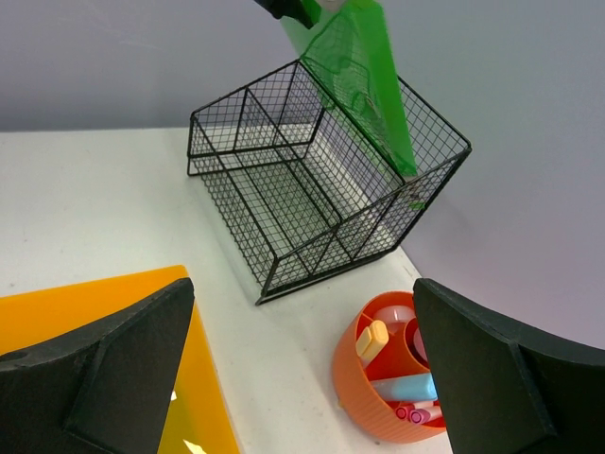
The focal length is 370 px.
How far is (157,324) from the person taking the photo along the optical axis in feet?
0.374

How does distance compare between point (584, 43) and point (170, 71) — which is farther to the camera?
point (170, 71)

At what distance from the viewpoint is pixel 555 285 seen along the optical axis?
0.427m

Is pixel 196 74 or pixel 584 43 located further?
pixel 196 74

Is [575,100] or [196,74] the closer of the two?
[575,100]

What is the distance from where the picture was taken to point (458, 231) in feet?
1.737

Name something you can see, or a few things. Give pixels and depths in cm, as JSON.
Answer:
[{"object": "orange pen holder", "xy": [363, 401], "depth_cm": 36.7}, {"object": "basket", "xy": [312, 189], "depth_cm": 64.9}]

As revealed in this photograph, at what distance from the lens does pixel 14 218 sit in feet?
1.477

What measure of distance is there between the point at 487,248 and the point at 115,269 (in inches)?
18.73

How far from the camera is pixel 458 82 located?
1.611 ft

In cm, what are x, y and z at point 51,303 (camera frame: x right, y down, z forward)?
(-27.7, 8.0, 39.8)

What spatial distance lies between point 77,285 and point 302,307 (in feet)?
0.880

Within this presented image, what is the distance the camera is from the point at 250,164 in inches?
25.35

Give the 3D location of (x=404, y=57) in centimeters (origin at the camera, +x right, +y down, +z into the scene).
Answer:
(14.7, -26.1, 55.9)

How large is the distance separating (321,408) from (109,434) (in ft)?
1.217

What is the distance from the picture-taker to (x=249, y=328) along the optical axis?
45.2 centimetres

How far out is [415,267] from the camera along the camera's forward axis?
0.607 metres

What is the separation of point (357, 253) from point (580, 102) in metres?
0.305
